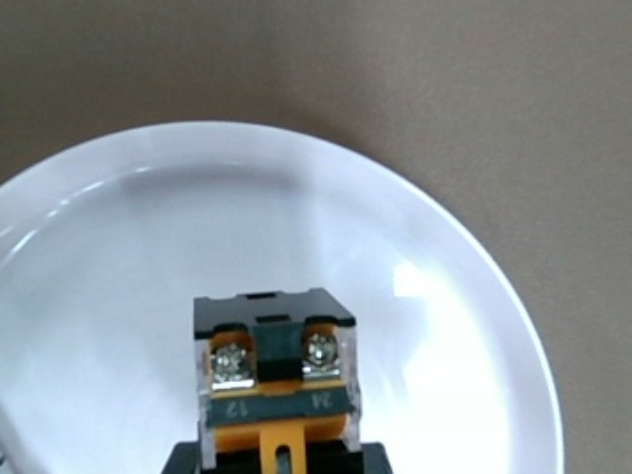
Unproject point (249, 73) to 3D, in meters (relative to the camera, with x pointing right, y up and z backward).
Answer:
(-0.018, 0.045, -0.188)

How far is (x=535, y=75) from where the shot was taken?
0.619ft

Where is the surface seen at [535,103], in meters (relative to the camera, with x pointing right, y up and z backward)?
(0.061, 0.037, -0.189)

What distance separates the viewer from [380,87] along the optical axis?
188mm

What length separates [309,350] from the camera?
0.456ft

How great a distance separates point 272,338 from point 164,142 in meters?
0.063

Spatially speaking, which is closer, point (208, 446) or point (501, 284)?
point (208, 446)

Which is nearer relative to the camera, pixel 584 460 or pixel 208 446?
pixel 208 446

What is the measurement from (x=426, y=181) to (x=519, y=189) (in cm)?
2.6

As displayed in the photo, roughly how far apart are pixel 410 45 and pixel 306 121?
0.036m

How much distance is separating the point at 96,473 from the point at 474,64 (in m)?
0.153

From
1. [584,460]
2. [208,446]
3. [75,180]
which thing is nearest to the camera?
[208,446]

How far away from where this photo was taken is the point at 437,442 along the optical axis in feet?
0.621

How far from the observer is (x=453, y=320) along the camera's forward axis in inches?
7.27

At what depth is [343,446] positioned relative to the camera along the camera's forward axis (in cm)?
13.5

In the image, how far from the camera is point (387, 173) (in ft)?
0.567

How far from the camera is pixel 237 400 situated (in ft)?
0.429

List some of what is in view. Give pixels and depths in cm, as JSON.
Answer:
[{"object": "orange switch", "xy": [272, 405], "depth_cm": 13.1}]
